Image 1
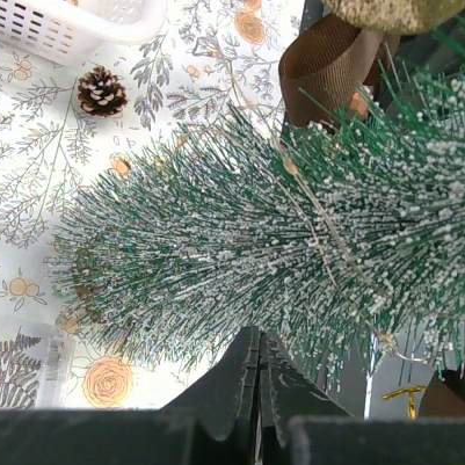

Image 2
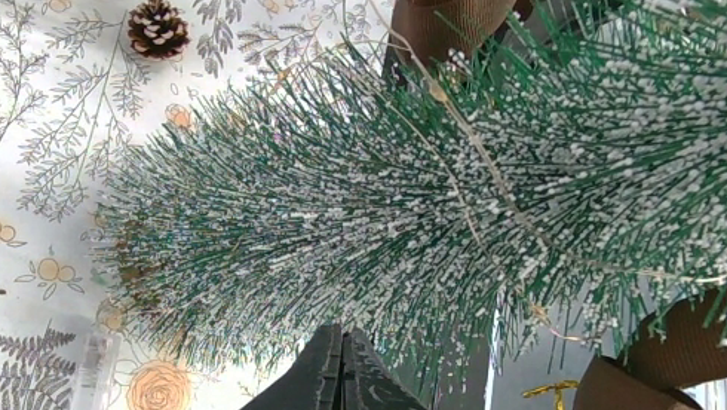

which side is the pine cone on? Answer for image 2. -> left
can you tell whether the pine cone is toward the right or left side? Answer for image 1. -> left
